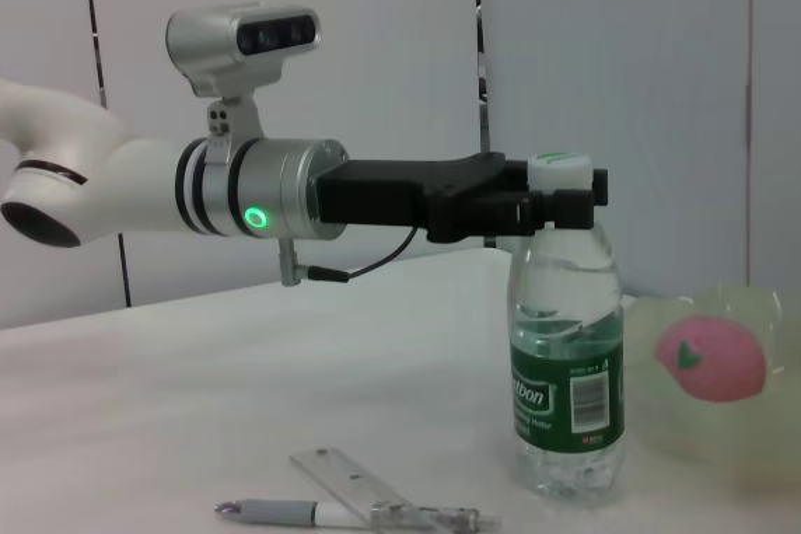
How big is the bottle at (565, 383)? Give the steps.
Physical span ≈ 13.9 cm
Opposite edges: (564, 230), (567, 495)
Apparent span = √((567 - 564)² + (495 - 230)²) = 265 px
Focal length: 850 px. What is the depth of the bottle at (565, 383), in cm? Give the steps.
Distance = focal length · physical span / apparent span = 850 · 13.9 / 265 = 44.6 cm
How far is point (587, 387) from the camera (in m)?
0.43
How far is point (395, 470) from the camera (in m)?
0.50
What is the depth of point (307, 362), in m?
0.67
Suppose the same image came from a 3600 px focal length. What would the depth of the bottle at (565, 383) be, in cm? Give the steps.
Distance = focal length · physical span / apparent span = 3600 · 13.9 / 265 = 188.8 cm
